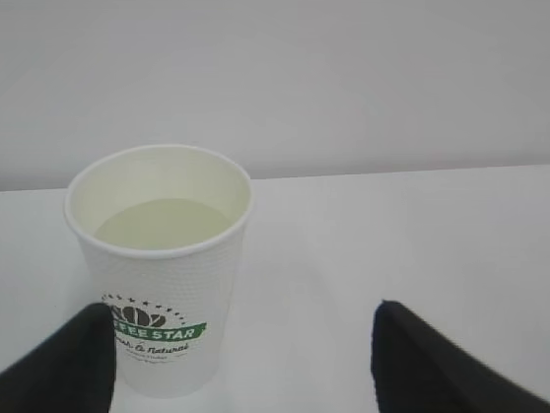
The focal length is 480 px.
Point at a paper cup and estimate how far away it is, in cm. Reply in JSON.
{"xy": [168, 296], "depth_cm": 20.3}
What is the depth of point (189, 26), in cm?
37.6
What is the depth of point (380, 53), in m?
0.415
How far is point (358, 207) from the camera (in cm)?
41.7
